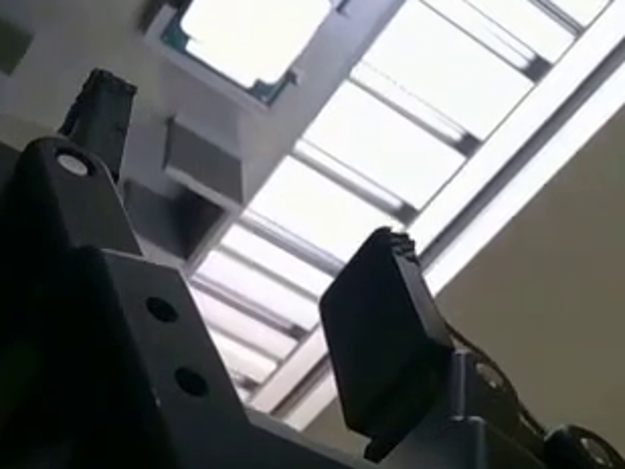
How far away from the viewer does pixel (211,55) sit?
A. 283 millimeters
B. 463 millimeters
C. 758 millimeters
A. 283 millimeters
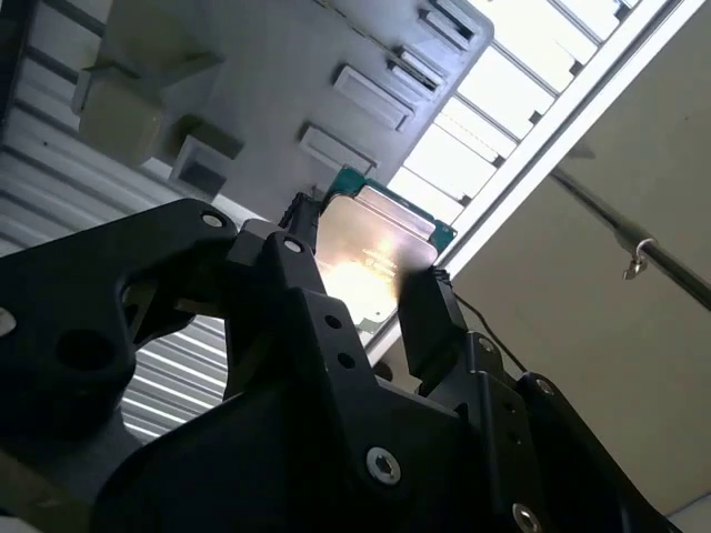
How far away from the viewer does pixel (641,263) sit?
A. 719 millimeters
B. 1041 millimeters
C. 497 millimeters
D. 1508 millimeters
C. 497 millimeters
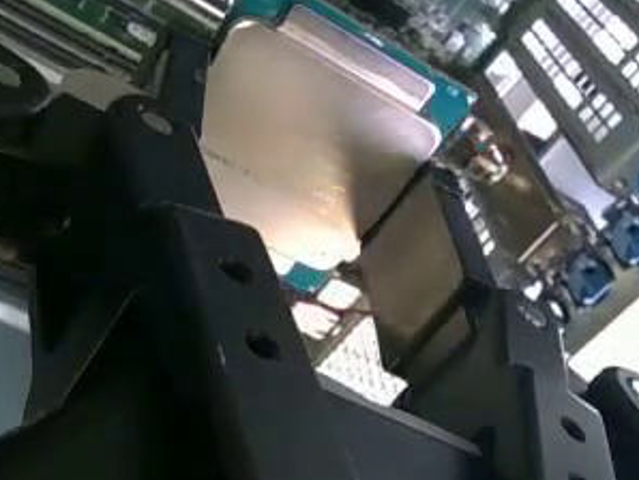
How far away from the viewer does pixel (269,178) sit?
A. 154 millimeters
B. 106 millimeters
A. 154 millimeters
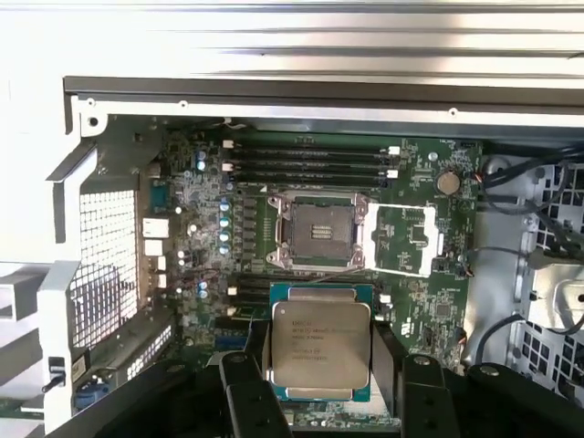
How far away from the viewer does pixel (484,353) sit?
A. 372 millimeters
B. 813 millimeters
A. 372 millimeters
